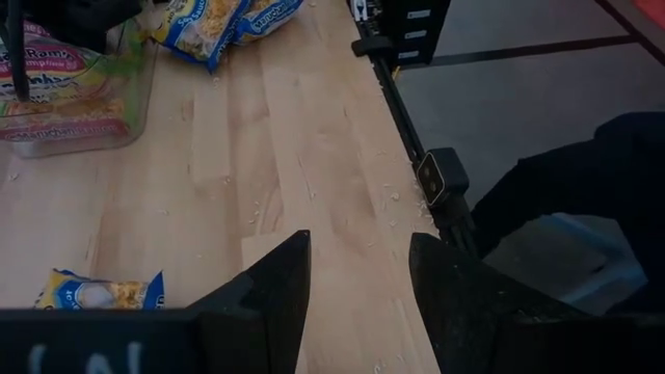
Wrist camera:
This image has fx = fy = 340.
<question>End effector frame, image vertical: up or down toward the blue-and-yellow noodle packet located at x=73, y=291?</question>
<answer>down</answer>
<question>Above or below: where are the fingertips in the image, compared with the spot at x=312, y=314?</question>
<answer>above</answer>
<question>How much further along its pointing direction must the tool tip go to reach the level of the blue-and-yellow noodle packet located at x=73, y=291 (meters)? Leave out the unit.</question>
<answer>0.116</answer>
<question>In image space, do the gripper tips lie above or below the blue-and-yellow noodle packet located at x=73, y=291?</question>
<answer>above</answer>
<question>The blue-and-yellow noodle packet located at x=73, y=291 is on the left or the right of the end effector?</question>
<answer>left</answer>
